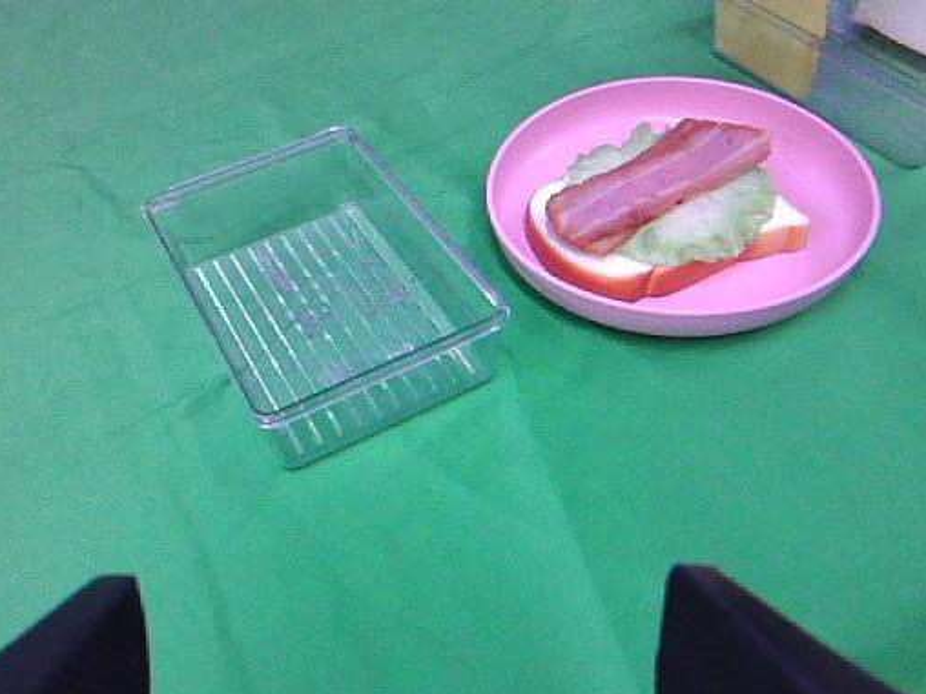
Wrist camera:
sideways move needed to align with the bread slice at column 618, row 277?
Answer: Right 12.2 centimetres.
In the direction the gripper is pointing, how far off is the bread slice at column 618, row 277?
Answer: 36.5 centimetres.
